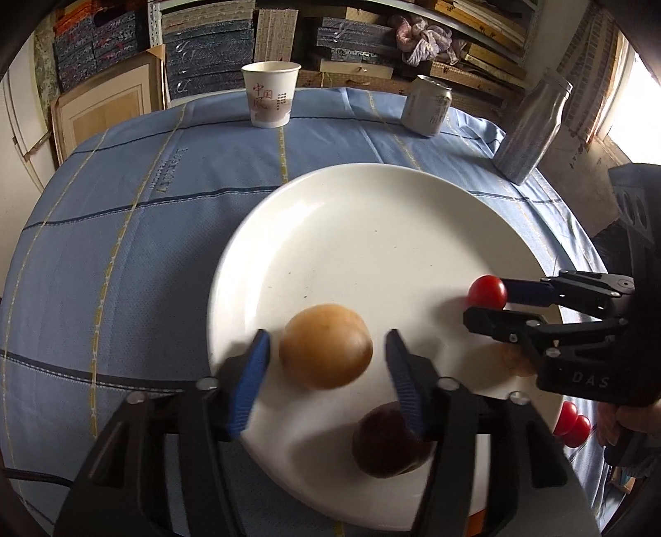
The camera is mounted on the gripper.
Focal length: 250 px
Question: Is the white plate located at 372,215 more remote from the camera than the tan fruit located at 325,346? Answer yes or no.
Answer: yes

Question: What depth does the camera see the surface at 425,324 at (cm)?
Answer: 15.8 centimeters

Question: For my depth test, please say which of the surface at 206,231 and the surface at 467,331 is the farther object.
Answer: the surface at 206,231

Question: If you stretched a string from the tan fruit located at 325,346 straight to the surface at 238,104, how long would it be (cm)?
Answer: 37.9 centimeters

Question: what is distance of the surface at 246,197 to the camera
I need it in cm.
Answer: 20.9 centimeters

Question: Of the surface at 397,207 and the surface at 343,153, which one is farther from the camera?
Answer: the surface at 343,153

Question: Length of the straight line joining the white plate located at 372,215 and the surface at 206,231 (cm)?
Answer: 13.4 centimeters

